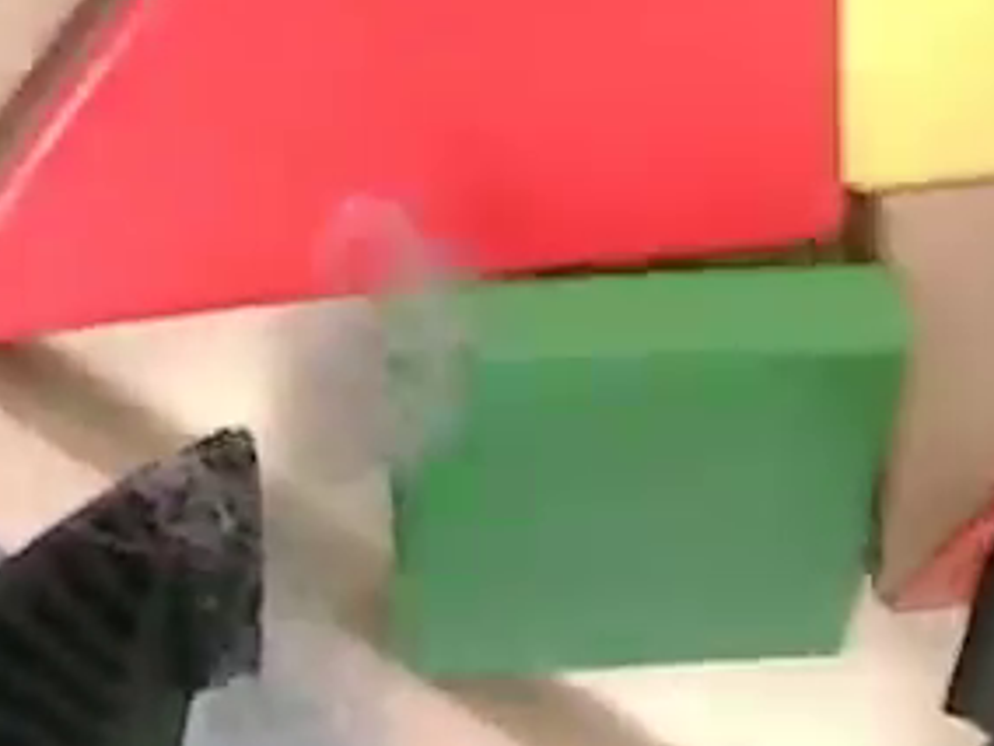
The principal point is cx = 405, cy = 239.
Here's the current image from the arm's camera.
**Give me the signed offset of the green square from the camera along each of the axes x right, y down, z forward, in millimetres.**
(19, 18, 117)

